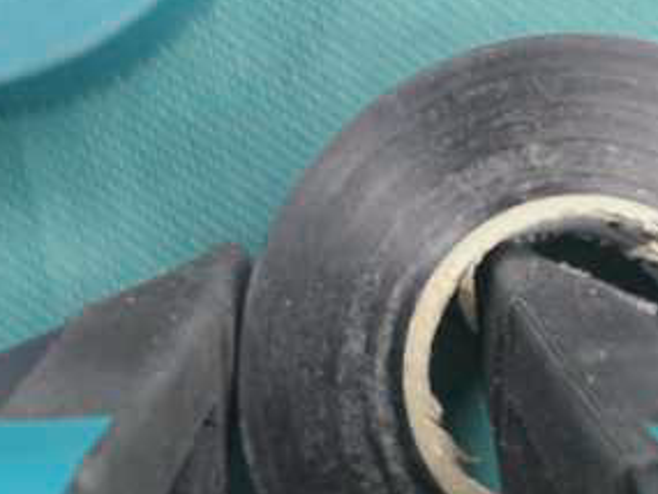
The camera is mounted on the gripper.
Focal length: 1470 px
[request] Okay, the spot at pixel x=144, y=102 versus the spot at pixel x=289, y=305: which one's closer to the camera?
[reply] The spot at pixel x=289, y=305.
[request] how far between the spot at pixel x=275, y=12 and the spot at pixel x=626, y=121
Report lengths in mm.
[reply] 48mm.
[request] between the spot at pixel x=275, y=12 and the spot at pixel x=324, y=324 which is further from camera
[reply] The spot at pixel x=275, y=12.
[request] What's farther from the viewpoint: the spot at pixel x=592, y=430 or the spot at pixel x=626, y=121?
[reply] The spot at pixel x=626, y=121.
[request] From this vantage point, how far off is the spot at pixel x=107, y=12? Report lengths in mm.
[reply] 153mm.
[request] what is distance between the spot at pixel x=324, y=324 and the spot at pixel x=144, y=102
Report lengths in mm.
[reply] 43mm.
